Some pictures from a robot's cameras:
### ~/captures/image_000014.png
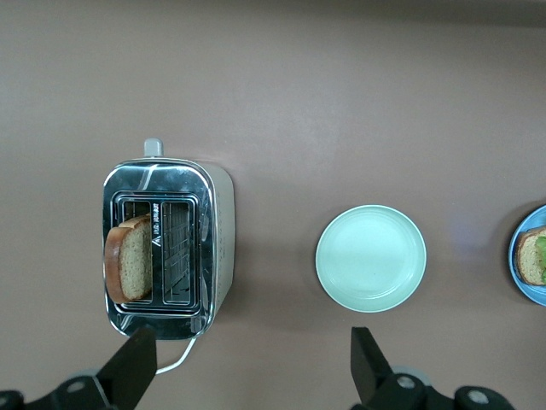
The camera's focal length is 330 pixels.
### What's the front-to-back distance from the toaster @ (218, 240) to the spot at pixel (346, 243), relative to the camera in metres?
0.153 m

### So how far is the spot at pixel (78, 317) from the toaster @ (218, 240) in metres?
0.401 m

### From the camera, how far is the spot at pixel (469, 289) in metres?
0.616 m

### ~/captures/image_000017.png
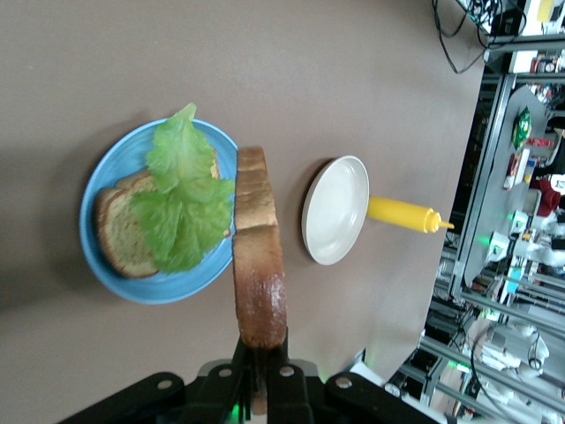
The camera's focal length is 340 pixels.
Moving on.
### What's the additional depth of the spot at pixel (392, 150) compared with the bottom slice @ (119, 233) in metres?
0.461 m

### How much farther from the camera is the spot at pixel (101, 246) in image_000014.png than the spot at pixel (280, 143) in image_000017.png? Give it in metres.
0.137 m

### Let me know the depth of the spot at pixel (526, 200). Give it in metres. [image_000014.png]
0.596 m

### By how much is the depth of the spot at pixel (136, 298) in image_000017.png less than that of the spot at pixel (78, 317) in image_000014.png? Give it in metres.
0.289 m

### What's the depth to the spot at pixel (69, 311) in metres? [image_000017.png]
0.323 m

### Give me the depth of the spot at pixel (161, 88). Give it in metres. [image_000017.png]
0.341 m

